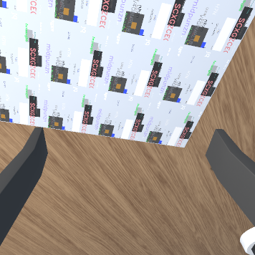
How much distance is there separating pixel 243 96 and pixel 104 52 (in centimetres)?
16.4

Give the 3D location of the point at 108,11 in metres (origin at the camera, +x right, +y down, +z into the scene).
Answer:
(-0.018, -0.104, 0.200)

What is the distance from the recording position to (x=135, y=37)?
8.50 inches

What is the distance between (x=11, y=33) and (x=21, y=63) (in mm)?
29

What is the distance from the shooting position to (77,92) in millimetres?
243

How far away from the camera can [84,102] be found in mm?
251

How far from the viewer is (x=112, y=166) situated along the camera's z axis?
1.037 ft

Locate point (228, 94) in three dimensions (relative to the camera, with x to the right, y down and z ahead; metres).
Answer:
(0.112, -0.037, 0.266)

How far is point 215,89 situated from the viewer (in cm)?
25.9

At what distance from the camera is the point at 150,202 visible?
37.3 centimetres

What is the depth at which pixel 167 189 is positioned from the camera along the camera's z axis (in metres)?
0.357

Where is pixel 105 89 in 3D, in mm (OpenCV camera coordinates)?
(-25, -42, 244)

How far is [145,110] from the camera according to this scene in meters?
0.266

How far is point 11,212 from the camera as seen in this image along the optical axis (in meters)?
0.102
